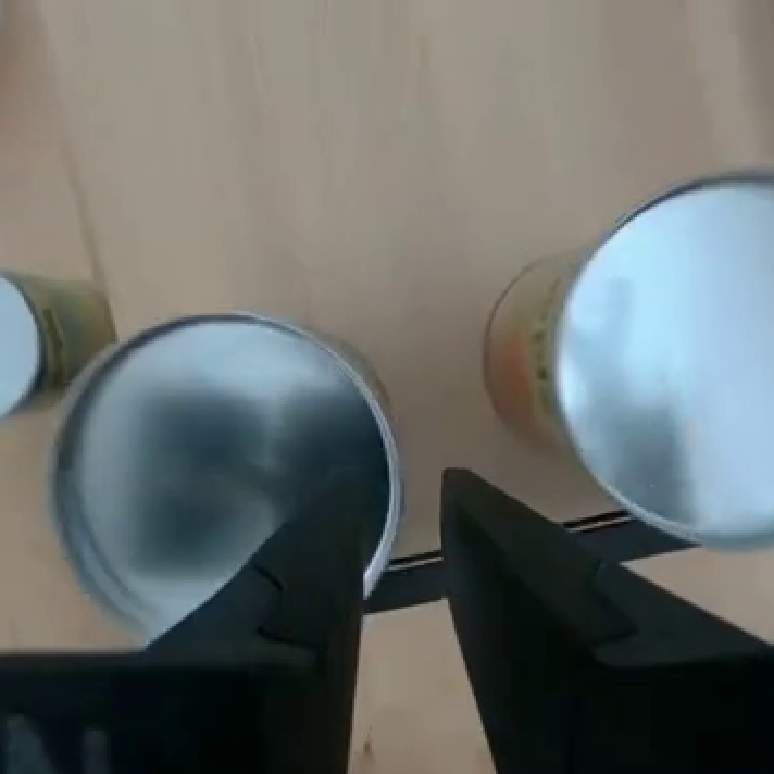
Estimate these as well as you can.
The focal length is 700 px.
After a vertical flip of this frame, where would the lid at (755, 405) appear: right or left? right
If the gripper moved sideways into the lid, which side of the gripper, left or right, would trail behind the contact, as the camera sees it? left
